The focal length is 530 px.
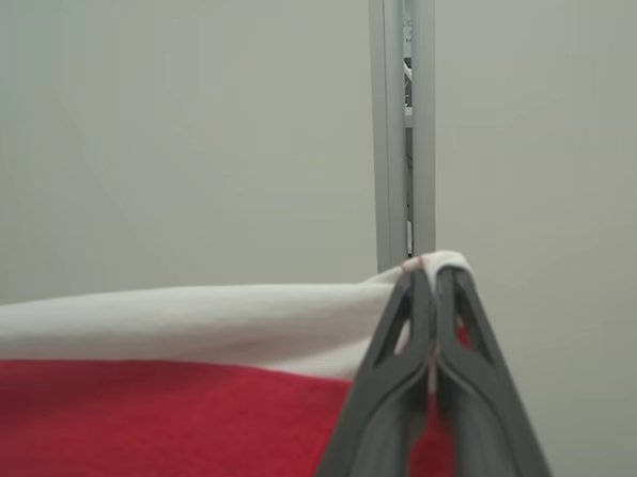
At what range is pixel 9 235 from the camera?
3.163 ft

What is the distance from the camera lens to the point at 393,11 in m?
0.587

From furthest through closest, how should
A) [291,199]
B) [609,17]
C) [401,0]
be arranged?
1. [291,199]
2. [401,0]
3. [609,17]

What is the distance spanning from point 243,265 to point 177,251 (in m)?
0.109

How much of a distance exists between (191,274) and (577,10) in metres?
0.609

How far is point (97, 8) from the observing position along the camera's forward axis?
77.3 cm

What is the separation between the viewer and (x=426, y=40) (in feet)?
1.909

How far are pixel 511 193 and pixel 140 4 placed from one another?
0.538 m

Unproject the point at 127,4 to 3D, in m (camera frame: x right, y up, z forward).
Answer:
(-0.245, 0.306, 0.751)

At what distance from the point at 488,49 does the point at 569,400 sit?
0.405 m

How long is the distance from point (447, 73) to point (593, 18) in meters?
0.163

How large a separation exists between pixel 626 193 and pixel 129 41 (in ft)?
2.171

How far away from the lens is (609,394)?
1.751ft

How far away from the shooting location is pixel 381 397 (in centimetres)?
7.4

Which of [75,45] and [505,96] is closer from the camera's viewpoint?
[505,96]

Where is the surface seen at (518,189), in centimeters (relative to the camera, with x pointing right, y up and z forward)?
(22.3, 5.5, 56.4)

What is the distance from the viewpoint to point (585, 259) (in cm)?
53.4

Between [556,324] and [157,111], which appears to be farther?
[157,111]

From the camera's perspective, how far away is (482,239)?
1.947 ft

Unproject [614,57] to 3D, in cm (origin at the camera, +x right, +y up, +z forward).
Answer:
(29.4, 18.4, 48.4)

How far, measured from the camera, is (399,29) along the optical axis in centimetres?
59.4

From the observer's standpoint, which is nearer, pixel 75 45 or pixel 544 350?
pixel 544 350

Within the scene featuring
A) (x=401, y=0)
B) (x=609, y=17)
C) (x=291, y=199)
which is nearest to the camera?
(x=609, y=17)
